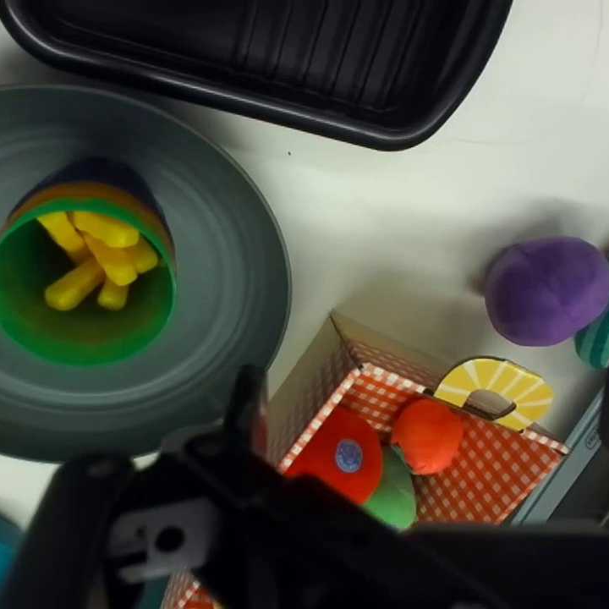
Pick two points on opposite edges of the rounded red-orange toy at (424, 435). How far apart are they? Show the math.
True size ≈ 5.1 cm
Opposite edges: (393, 426), (460, 447)
Size in the image = √((460 - 393)² + (447 - 426)²) = 70 px
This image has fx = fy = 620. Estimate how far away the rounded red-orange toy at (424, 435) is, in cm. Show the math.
Distance from the camera = focal length · true size / size in the image = 620 · 5.1 / 70 = 45.2 cm
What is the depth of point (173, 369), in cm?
43.2
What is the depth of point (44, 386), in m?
0.420
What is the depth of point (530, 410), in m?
0.381
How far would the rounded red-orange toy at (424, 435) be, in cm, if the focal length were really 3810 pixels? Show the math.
Distance from the camera = focal length · true size / size in the image = 3810 · 5.1 / 70 = 277.6 cm
